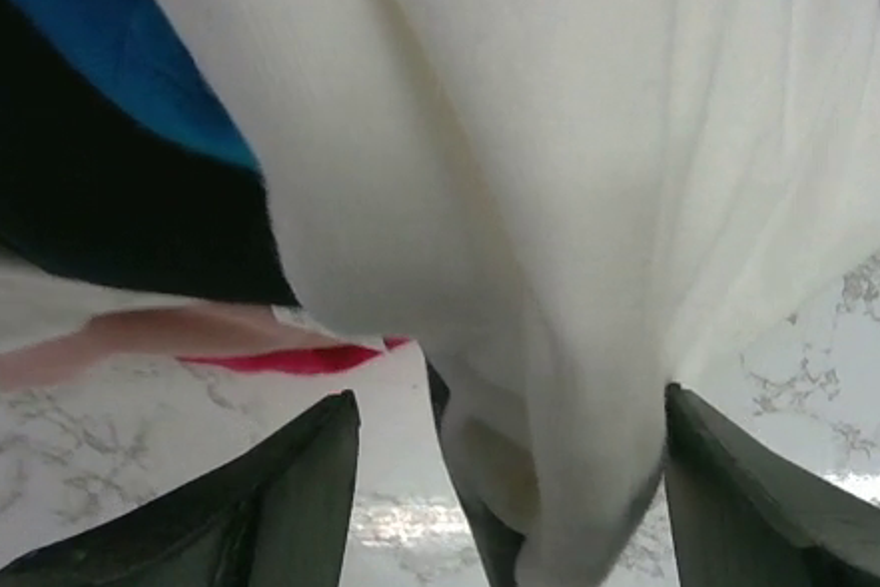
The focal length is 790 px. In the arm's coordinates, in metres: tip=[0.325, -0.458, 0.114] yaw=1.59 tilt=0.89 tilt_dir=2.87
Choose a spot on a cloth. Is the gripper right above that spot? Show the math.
Cloth: at (577, 98)
Going straight down, the gripper lands at: (507, 409)
Gap right in the picture ≈ -0.009 m, ignoring height (the point only appears right of the landing spot because of the viewpoint)
Gap up in the picture ≈ 0.046 m
Picture right, in the arm's axes = (cos(yaw), sin(yaw)) = (cos(1.59), sin(1.59)) = (-0.019, 1.000)
Picture up, in the arm's axes = (-sin(yaw), cos(yaw)) = (-1.000, -0.019)
Move = gap right · picture right + gap up · picture up = -0.009 · (-0.019, 1.000) + 0.046 · (-1.000, -0.019) = (-0.046, -0.010) m
Goal = tip + move = (0.325, -0.458) + (-0.046, -0.010) = (0.279, -0.468) m
Distance to move = √((-0.046)² + (-0.010)²) = 0.047 m
Lined up (within 0.02 m)? 0.047 ≥ 0.02, so no
